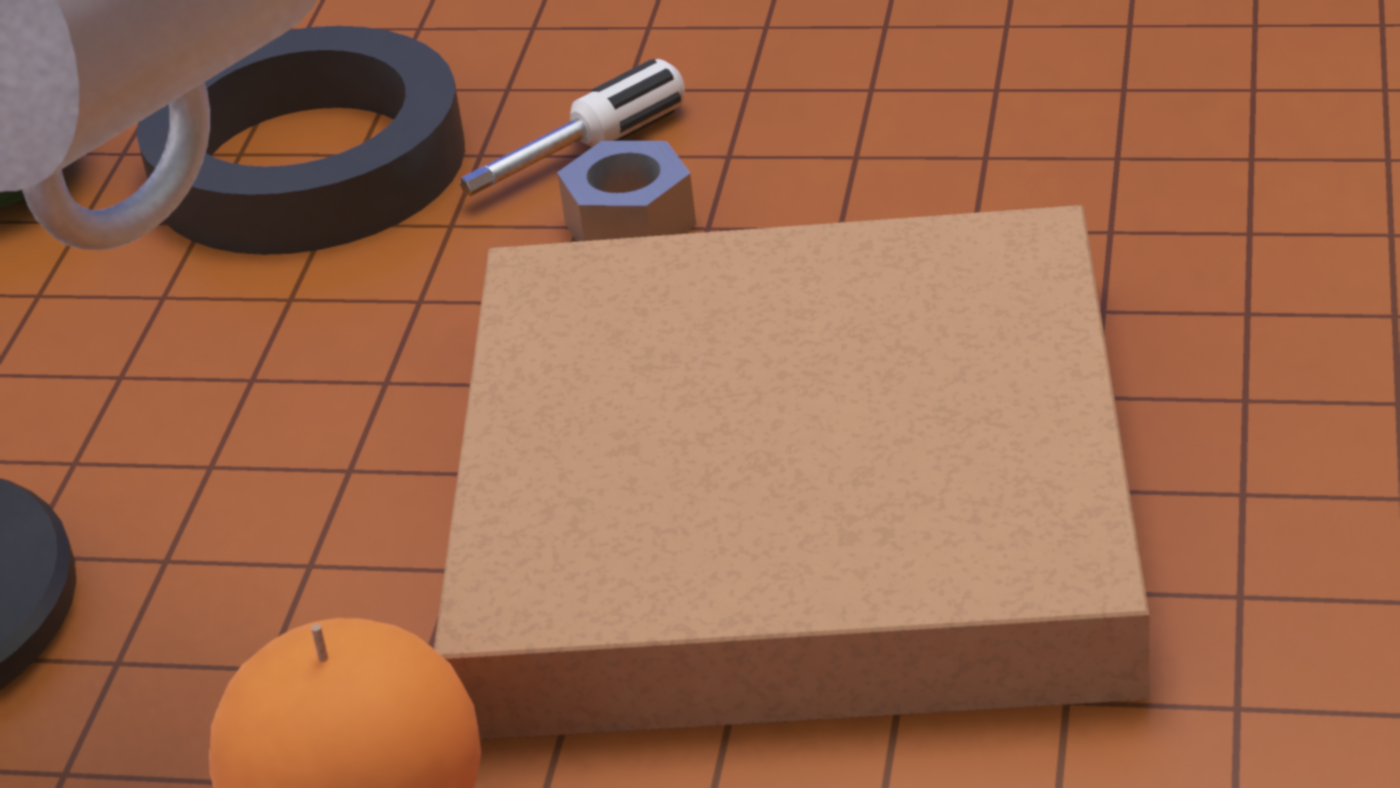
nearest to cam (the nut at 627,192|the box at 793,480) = box
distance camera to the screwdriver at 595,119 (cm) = 97.7
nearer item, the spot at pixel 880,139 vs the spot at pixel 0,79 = spot at pixel 0,79
